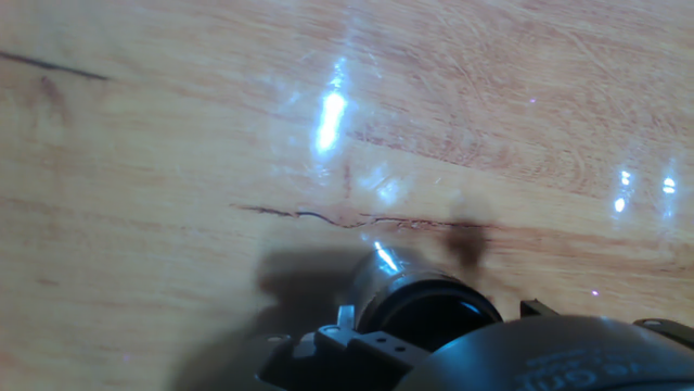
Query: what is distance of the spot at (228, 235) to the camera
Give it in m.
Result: 0.302 meters
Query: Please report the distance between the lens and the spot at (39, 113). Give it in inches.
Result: 11.4 inches
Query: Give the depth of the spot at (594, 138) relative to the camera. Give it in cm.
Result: 31.9 centimeters
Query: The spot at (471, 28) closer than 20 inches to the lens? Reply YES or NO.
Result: YES
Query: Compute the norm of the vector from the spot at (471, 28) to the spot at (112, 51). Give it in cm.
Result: 21.9 centimeters
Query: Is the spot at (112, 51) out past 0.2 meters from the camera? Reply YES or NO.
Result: YES
